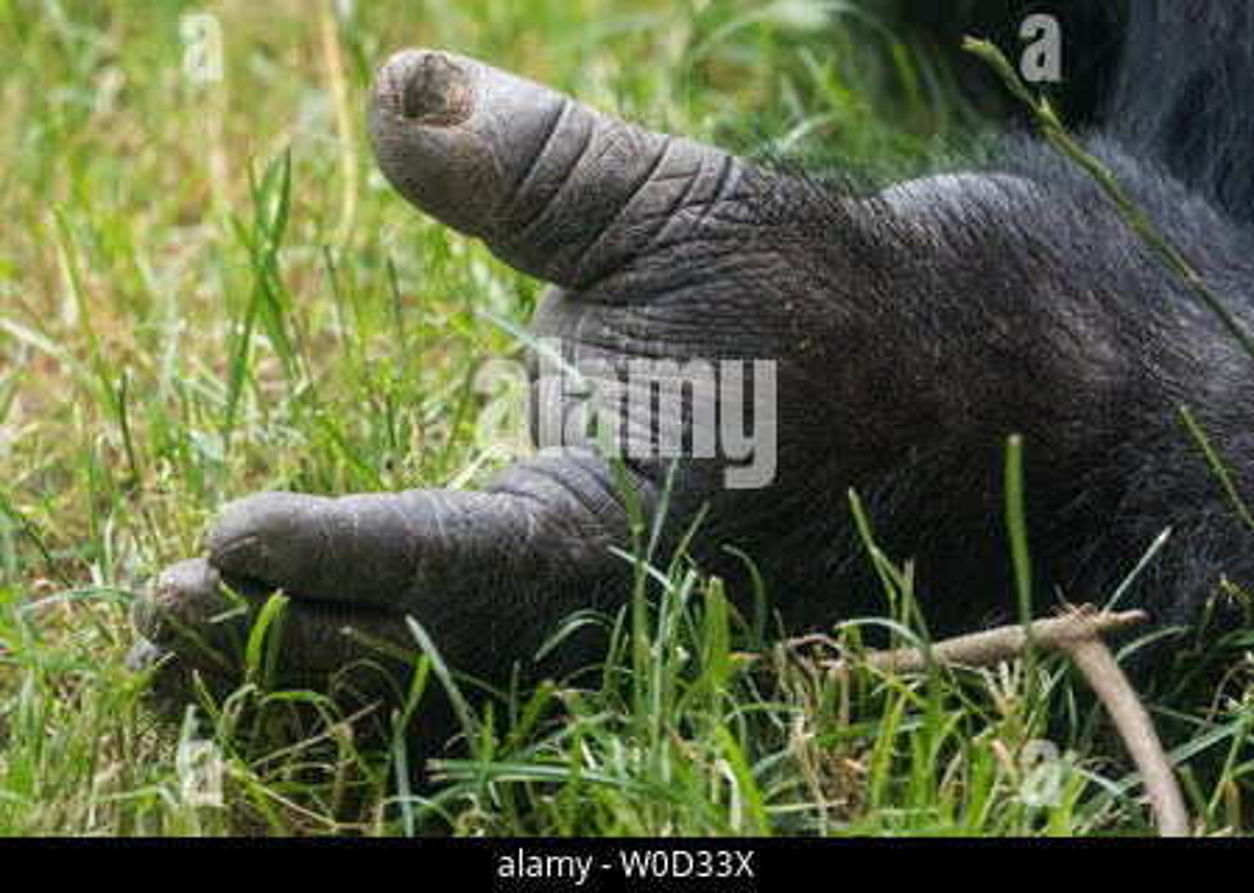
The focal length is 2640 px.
### What's the z-distance of the thin stick from the camera?
It's about 0.628 m away.

### Do you think point x=353, y=514 or point x=1163, y=196 is closer to the camera?
Point x=353, y=514, I think.

### I want to know how far point x=694, y=411 is from the camera.
That's 0.668 m.

